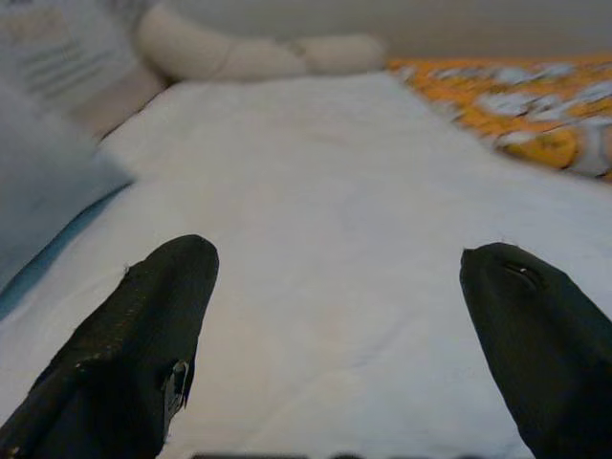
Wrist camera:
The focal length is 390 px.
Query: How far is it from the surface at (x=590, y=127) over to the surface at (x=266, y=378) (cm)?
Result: 60.6 centimeters
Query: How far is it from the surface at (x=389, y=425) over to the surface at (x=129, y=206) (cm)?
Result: 45.1 centimeters
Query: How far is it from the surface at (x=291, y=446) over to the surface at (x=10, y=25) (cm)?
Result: 80.8 centimeters
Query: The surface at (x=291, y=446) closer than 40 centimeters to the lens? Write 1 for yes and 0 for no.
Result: 1
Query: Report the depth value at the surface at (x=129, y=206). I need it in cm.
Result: The surface at (x=129, y=206) sits about 55.8 centimeters away.
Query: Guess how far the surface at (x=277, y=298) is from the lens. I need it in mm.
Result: Depth: 395 millimeters.
